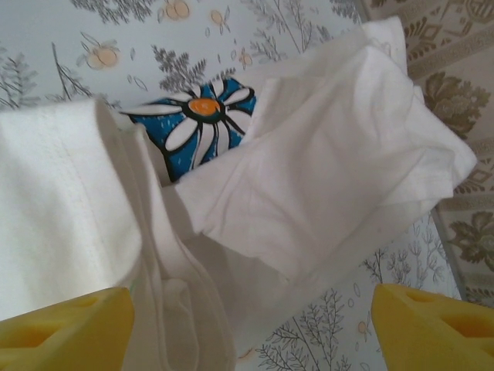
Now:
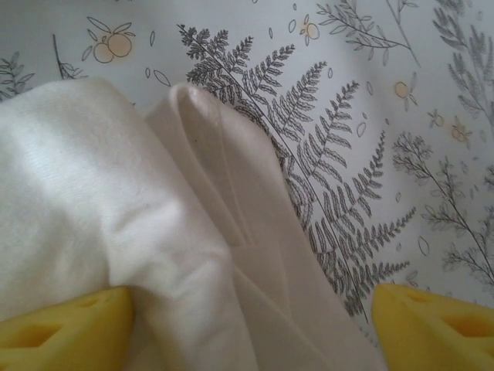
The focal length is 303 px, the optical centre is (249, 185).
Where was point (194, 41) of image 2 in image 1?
[163, 58]
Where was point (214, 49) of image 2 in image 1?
[179, 66]
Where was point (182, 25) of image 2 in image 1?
[155, 46]
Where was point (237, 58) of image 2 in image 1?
[195, 74]
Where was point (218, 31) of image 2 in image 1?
[181, 53]
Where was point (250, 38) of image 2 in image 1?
[204, 60]
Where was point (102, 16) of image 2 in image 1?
[92, 33]
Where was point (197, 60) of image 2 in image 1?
[167, 73]
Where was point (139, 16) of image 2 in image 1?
[122, 36]
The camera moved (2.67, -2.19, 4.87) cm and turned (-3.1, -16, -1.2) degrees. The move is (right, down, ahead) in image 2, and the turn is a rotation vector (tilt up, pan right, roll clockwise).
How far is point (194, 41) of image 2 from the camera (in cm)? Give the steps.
Same point in image 1: (163, 58)
Lens distortion: small
Without the rotation = (163, 58) rotated by (3.1, 16, 1.2) degrees = (252, 43)
Parallax in x = 252 - 194 = 58 px
Pixels from centre = 252 - 249 = 3 px
Depth = (focal length * move right - pixels from centre * move ahead) / parallax = (303 * 2.67 - 3 * 4.87) / 58 = (809.01 - 14.61) / 58 = 794.4 / 58 = 13.7 cm
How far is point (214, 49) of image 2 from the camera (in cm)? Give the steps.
Same point in image 1: (179, 66)
Lens distortion: small
Without the rotation = (179, 66) rotated by (3.1, 16, 1.2) degrees = (267, 49)
Parallax in x = 267 - 214 = 53 px
Pixels from centre = 267 - 249 = 18 px
Depth = (focal length * move right - pixels from centre * move ahead) / parallax = (303 * 2.67 - 18 * 4.87) / 53 = (809.01 - 87.66) / 53 = 721.35 / 53 = 13.6 cm
